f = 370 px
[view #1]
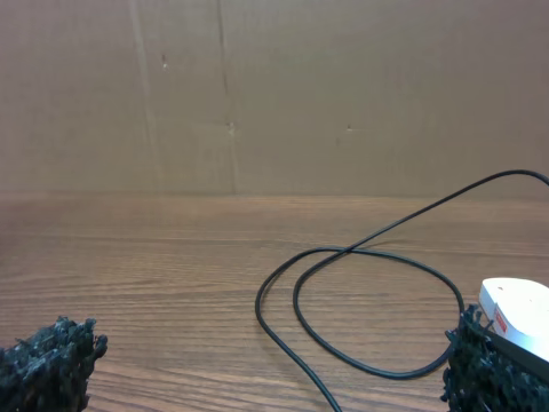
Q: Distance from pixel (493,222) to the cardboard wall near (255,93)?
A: ~40.2 centimetres
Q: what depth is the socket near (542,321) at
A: ~27.3 centimetres
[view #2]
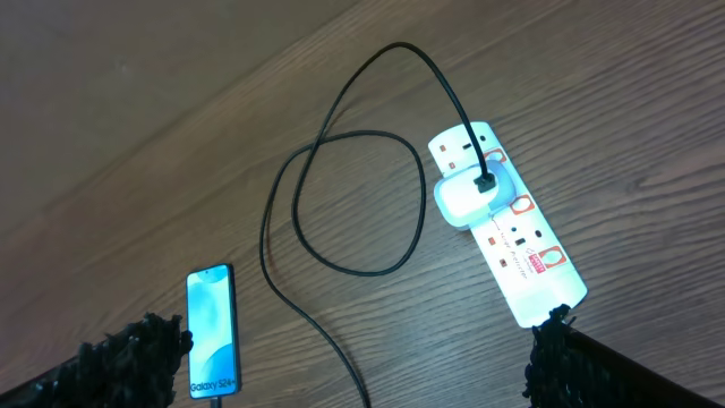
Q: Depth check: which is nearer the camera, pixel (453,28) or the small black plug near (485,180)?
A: the small black plug near (485,180)
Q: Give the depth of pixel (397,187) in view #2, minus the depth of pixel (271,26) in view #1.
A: -12.1 centimetres
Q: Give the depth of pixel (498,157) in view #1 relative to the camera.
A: ~57.0 centimetres
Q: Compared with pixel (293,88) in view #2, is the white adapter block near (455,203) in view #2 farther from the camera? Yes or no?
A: no
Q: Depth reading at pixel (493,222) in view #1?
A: ~52.2 centimetres
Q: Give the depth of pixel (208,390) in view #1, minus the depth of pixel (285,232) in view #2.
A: -16.9 centimetres
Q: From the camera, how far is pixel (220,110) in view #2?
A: ~57.1 centimetres
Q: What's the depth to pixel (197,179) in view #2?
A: ~55.4 centimetres
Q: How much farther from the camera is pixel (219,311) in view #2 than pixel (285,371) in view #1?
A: 15.7 centimetres
